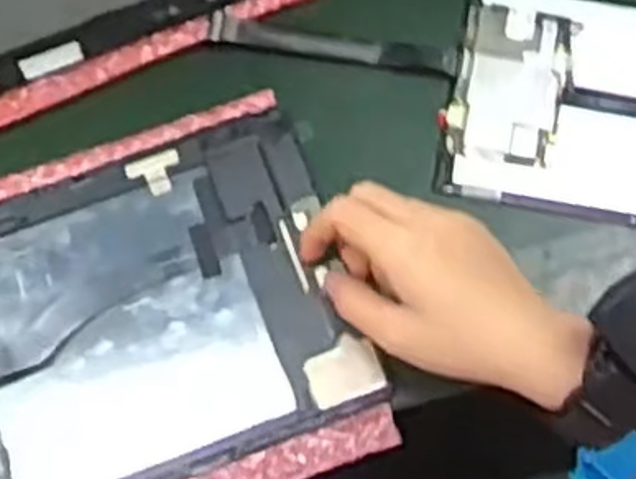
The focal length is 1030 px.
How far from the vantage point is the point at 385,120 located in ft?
1.765

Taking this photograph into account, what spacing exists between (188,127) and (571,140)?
0.201m

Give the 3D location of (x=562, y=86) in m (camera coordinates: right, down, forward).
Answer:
(0.131, -0.082, 0.544)

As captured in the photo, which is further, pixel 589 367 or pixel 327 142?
pixel 327 142

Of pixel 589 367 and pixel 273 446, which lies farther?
pixel 273 446

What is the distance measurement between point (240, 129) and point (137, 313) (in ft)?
0.356

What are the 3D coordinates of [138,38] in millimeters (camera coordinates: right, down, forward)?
(-95, -107, 550)

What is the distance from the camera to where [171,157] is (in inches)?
21.07

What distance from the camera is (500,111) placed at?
1.758 feet

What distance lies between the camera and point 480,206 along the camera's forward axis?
1.710 feet

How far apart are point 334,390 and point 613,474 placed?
0.437ft

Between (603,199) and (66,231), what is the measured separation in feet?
0.896

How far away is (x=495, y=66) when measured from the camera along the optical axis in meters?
0.543

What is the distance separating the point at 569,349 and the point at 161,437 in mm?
250

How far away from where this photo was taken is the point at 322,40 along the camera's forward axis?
55.1cm

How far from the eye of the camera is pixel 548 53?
54.6 centimetres

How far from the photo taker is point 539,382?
1.454 feet

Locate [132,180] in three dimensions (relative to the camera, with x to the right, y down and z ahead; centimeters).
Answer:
(-9.5, -3.0, 53.2)

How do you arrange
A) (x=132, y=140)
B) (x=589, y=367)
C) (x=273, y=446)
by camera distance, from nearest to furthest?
1. (x=589, y=367)
2. (x=273, y=446)
3. (x=132, y=140)

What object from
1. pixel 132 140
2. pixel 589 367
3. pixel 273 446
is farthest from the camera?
pixel 132 140

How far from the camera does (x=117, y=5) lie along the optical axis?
55.3 centimetres

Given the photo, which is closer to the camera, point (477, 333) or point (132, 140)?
point (477, 333)

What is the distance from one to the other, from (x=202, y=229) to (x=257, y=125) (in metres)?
0.062
